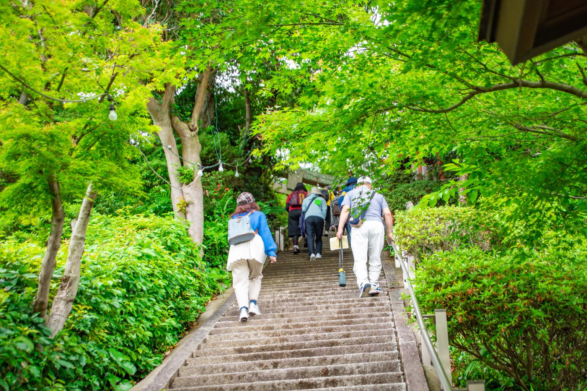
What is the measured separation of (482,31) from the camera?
2040 mm

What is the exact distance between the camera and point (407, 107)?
4.01 metres

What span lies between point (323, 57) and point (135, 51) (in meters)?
2.13

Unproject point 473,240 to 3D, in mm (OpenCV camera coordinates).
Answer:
(3182, 803, 7927)

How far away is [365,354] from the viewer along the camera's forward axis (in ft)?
17.1

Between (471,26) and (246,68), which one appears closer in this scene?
(471,26)

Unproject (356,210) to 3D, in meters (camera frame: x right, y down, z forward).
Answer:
(0.76, 0.19, 5.48)

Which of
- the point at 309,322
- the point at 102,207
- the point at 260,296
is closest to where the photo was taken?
the point at 309,322

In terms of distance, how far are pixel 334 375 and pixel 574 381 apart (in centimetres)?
253

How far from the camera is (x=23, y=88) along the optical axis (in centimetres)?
418

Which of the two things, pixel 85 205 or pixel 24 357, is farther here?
pixel 85 205

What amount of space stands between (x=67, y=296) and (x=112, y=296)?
3.01ft

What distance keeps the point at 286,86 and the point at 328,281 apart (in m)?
4.78

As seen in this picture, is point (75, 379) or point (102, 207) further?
point (102, 207)

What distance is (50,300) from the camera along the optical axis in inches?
191

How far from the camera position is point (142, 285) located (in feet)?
19.7

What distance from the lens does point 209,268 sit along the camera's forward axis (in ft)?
33.8

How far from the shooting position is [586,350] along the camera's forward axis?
4586mm

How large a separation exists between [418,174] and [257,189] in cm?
480

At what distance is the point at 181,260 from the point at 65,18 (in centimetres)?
485

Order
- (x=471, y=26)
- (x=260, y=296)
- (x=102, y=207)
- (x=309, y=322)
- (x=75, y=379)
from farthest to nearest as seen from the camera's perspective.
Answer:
(x=102, y=207) → (x=260, y=296) → (x=309, y=322) → (x=75, y=379) → (x=471, y=26)

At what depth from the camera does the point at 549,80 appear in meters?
3.91

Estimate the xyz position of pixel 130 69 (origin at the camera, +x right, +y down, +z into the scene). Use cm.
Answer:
(-179, -138, 507)
